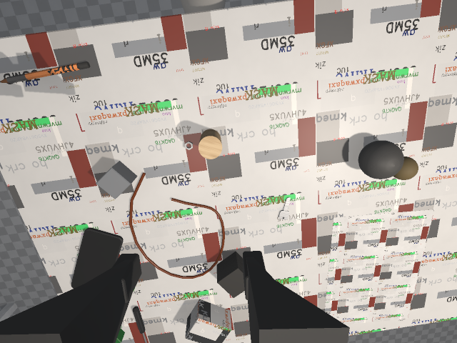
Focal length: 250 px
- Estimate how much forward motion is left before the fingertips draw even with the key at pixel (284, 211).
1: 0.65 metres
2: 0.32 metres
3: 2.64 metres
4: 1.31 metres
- 2
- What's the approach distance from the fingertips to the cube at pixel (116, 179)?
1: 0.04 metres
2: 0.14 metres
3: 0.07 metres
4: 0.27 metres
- 4
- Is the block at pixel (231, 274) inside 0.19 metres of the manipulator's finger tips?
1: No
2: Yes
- 1
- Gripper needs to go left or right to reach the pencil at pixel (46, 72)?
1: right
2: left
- 2
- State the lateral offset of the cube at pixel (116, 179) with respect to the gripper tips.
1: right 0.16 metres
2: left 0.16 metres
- 2
